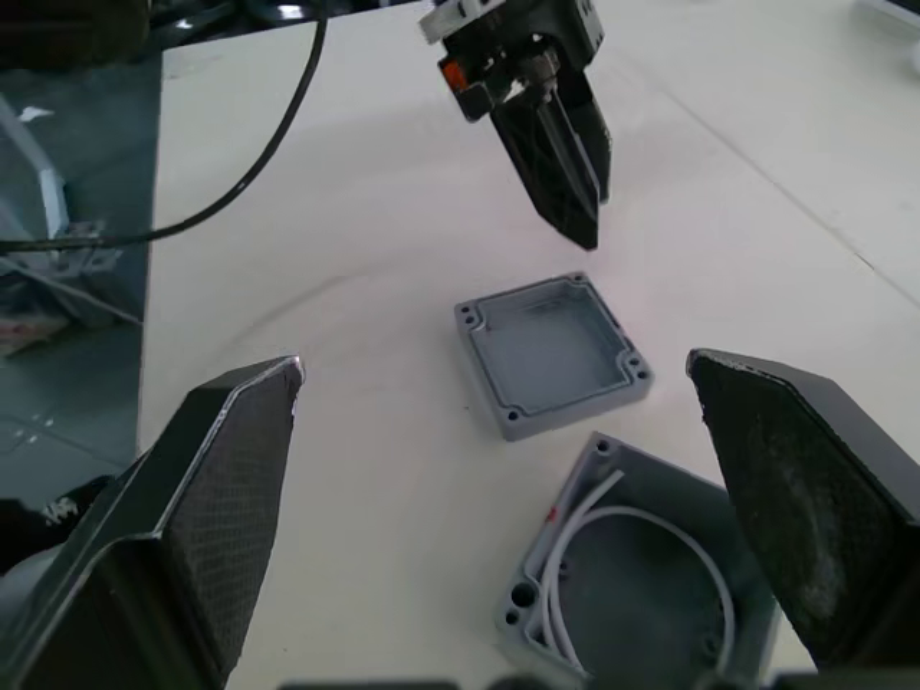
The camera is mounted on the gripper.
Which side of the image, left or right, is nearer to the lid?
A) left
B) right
B) right

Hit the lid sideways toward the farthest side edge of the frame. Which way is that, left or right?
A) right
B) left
B) left

